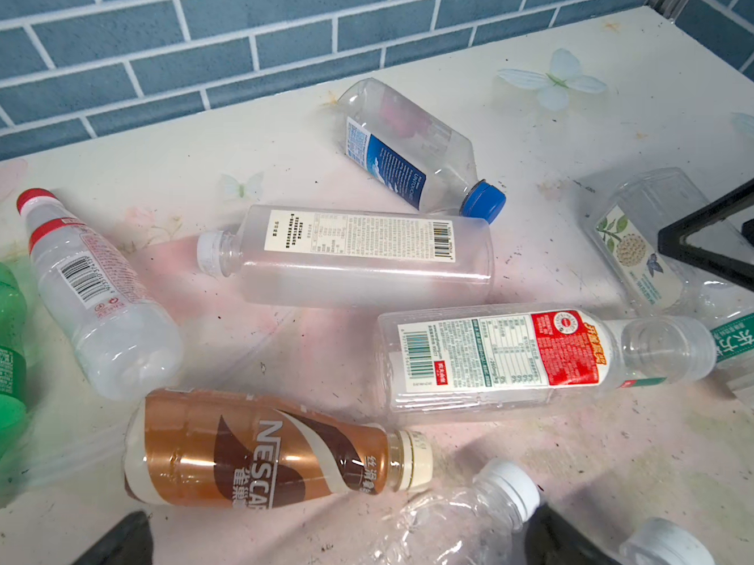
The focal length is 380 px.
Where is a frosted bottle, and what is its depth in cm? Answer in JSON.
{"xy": [405, 147], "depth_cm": 31.5}
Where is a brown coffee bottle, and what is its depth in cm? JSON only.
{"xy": [216, 449], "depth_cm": 19.3}
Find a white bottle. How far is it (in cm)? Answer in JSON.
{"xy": [118, 326], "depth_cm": 22.8}
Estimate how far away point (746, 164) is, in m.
0.374
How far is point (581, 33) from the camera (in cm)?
47.7
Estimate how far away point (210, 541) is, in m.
0.227
